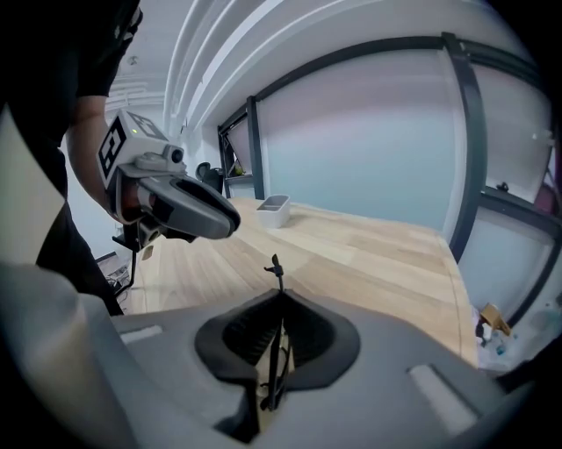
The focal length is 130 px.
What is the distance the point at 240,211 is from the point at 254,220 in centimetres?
19.5

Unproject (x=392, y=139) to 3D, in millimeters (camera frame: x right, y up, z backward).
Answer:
(655, 495, -570)

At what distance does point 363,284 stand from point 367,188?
804 millimetres

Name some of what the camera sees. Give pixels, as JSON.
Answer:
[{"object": "glasses", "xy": [275, 263]}]

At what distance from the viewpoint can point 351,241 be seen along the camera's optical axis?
0.330 m

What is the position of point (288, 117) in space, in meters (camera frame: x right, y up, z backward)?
(0.055, 0.941, -0.988)

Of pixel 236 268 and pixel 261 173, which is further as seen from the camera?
pixel 261 173

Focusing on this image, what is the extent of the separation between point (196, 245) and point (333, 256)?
389mm

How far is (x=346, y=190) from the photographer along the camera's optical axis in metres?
0.890

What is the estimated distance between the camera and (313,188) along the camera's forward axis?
3.550 ft

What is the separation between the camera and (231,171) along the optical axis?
201.8 centimetres

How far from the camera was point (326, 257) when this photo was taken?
0.912 feet

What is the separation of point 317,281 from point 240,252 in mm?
200

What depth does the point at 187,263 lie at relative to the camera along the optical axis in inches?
10.99

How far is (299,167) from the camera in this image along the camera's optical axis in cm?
110.5

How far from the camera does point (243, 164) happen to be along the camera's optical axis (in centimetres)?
182.7

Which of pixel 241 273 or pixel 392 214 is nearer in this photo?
pixel 241 273

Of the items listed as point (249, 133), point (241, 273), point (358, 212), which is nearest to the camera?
point (241, 273)
